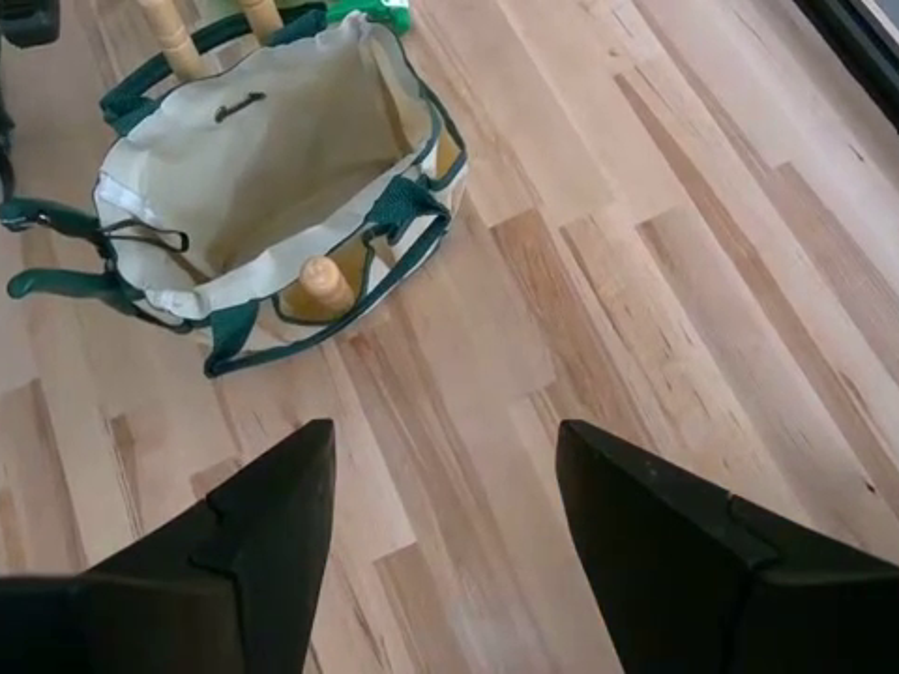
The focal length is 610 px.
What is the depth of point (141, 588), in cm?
4.0
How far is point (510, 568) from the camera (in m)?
0.380
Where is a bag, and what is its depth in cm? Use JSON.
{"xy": [289, 161], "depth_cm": 41.3}
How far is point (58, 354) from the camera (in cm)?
46.7
